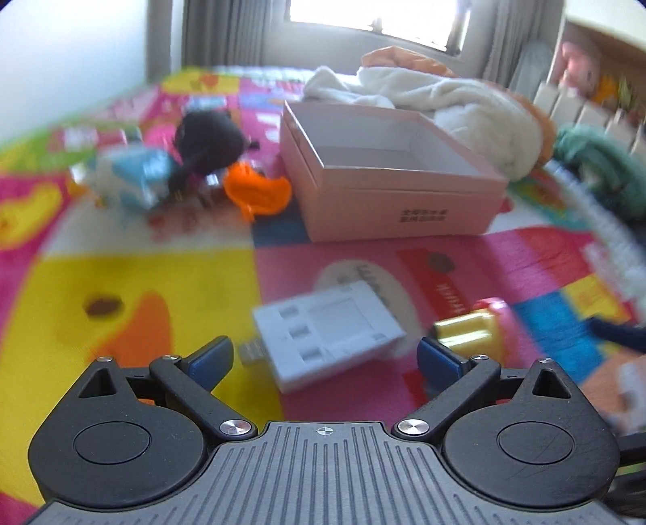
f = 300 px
Question: What's the distance from my viewpoint to the point at (362, 328) in millimeters?
Answer: 165 millimeters.

Question: Camera distance of the spot located at (210, 137) in millimeters?
Answer: 261 millimeters.

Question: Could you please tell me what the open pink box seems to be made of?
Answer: It seems to be made of cardboard.

Question: How far into the scene is the point at (219, 274), counting from the camera in millimeters?
Answer: 204 millimeters.

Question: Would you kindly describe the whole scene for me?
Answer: A gripper reaches over a brightly coloured, cartoon-patterned mat in a room with a curtained window. On the mat are an open pink box, a white device with a small screen and a cluster of small items, including something bright orange. Behind the box lies a bundle of white and orange-brown cloth.

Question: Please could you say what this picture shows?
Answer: It shows a gripper's two black jaws in front of a colourful play mat scattered with a pink box, a white device and other small objects.

Question: Compute the depth difference, the point at (292, 118) minus the white charger located at (329, 332). Measure in millimeters.
Answer: 118 millimeters.

